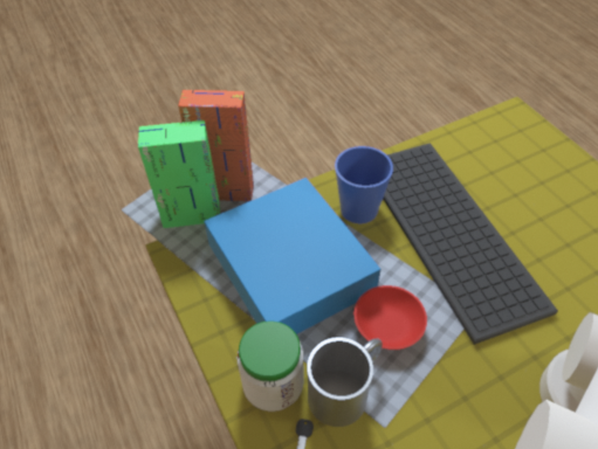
Query: Can you tell me whether the mug @ [341, 378] or the surface at [32, 43] is closer to the camera?
Result: The mug @ [341, 378].
Query: What's the camera's distance to the key @ [303, 433] (mm)?
Result: 673 millimeters.
Query: Estimate how far from the lens the box @ [179, 172] is. I need it in mm.
Result: 787 millimeters.
Query: Please tell me whether the surface at [310, 400] or the keyboard @ [461, 248] is farther from the camera.
Result: The keyboard @ [461, 248].
